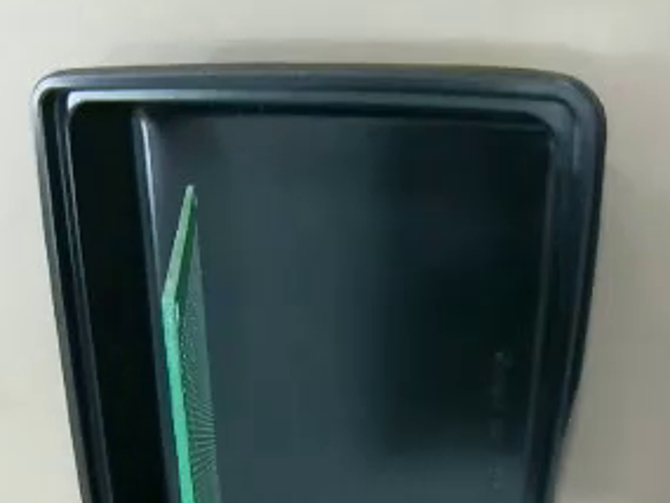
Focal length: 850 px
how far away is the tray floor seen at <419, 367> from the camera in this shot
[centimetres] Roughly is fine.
21 centimetres
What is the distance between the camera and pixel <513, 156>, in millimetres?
188 millimetres
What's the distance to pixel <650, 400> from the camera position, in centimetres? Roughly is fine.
19 centimetres
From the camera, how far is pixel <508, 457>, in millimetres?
206 millimetres
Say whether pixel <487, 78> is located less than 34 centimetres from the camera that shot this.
Yes
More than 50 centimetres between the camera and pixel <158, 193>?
No
